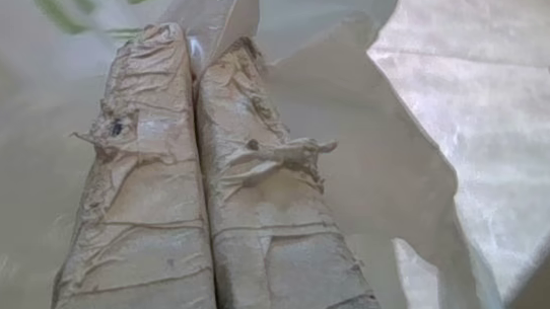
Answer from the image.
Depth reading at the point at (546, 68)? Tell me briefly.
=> The scene depth at the point at (546, 68) is 133 cm.
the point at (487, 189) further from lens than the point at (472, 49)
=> nope
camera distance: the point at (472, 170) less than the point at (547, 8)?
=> yep
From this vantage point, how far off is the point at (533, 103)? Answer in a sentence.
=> The distance between the lens and the point at (533, 103) is 125 cm.
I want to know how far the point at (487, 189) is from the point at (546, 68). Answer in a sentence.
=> The actual distance between the point at (487, 189) and the point at (546, 68) is close to 36 cm.
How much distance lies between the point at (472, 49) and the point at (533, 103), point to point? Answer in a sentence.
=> The point at (533, 103) lies at a distance from the point at (472, 49) of about 16 cm.
